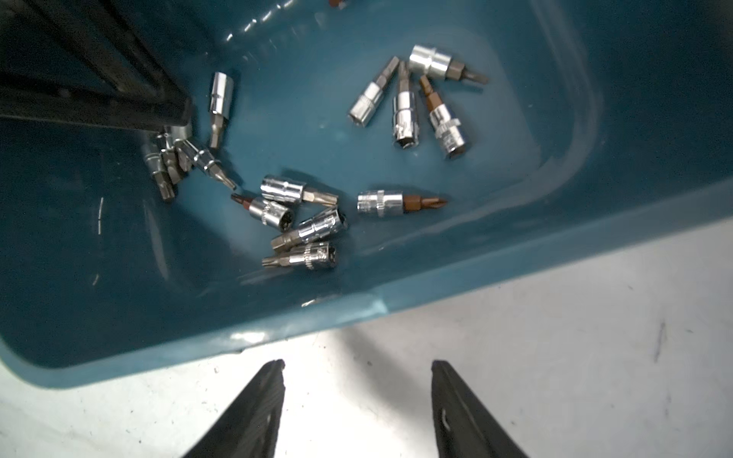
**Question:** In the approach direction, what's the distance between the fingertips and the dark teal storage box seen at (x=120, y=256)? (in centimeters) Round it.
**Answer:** 5cm

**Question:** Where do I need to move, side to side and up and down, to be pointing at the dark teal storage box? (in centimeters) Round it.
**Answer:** Left 12cm, then up 2cm

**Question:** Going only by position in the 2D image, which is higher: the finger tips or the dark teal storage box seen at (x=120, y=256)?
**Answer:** The dark teal storage box seen at (x=120, y=256)

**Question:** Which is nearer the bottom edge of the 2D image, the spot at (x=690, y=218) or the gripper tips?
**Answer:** The gripper tips

